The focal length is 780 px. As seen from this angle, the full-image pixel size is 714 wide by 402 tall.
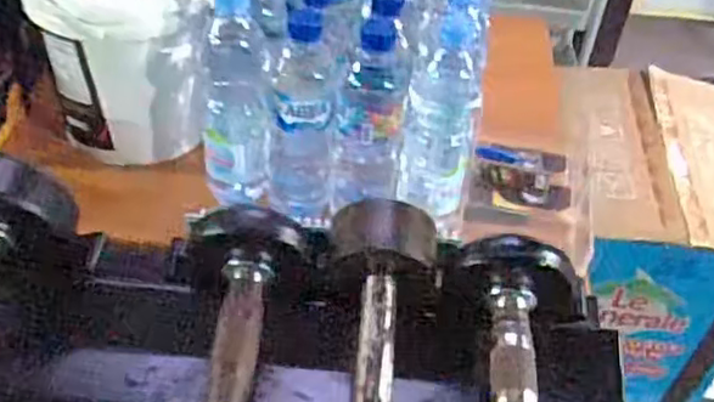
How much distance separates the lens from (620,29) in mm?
2668

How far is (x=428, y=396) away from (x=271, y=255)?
0.551 feet

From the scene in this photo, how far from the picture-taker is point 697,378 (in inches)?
43.28

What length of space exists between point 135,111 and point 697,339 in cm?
78.9

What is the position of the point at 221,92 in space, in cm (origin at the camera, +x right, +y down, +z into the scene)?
(-13.2, -10.6, 76.6)

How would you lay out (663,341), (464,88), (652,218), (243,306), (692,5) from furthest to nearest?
(692,5) → (663,341) → (652,218) → (464,88) → (243,306)

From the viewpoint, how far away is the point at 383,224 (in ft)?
2.090

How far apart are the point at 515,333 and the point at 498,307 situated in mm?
26

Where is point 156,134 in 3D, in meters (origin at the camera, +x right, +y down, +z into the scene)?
(-0.222, -0.074, 0.867)

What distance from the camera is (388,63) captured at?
728mm

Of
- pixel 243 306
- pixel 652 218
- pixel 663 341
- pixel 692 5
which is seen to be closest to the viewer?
pixel 243 306

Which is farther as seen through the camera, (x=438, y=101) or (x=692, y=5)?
(x=692, y=5)

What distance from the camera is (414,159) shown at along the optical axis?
771 mm

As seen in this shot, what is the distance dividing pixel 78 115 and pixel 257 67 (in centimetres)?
25.8

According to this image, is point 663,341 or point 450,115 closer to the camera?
point 450,115

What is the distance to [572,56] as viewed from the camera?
2.345 metres

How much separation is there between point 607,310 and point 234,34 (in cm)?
60.6

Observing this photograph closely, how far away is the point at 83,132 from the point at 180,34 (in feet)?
0.548

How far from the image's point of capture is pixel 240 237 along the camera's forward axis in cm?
62.2

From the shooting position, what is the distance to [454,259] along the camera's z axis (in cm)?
63.4

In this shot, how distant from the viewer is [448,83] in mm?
726

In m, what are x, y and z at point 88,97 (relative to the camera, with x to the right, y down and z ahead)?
(-0.284, -0.109, 0.831)

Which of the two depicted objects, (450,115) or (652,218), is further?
(652,218)
